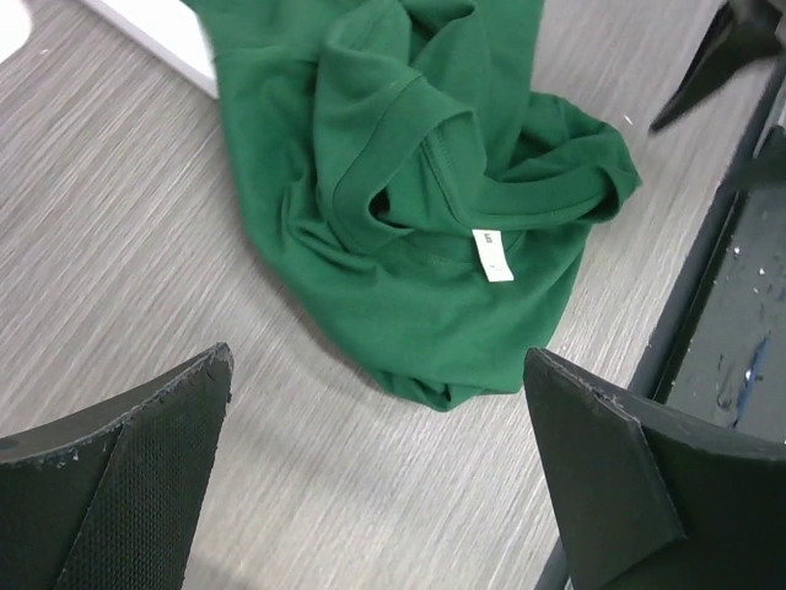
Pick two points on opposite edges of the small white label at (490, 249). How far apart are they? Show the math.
True span ≈ 3.3 cm
Edges: (485, 230), (500, 281)
Apparent span = sqrt((500 - 485)^2 + (281 - 230)^2) = 53 px
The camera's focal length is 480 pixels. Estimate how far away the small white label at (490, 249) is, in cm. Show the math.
Distance from the camera = focal length * true span / apparent span = 480 * 3.3 / 53 = 29.9 cm
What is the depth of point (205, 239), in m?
0.29
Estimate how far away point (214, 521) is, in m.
0.27
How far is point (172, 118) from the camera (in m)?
0.30
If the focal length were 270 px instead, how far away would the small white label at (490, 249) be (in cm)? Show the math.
Distance from the camera = focal length * true span / apparent span = 270 * 3.3 / 53 = 16.8 cm
